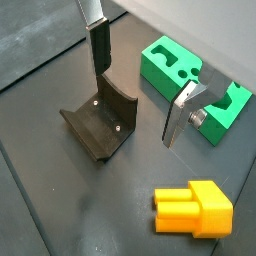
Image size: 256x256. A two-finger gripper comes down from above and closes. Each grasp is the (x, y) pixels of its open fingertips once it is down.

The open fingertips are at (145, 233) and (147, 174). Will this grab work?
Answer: No

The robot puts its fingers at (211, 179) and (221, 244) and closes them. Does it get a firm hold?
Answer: Yes

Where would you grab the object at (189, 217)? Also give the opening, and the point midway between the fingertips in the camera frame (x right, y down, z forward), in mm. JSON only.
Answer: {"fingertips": [[183, 184], [233, 246]], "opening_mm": 87, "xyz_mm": [123, 96, 235]}

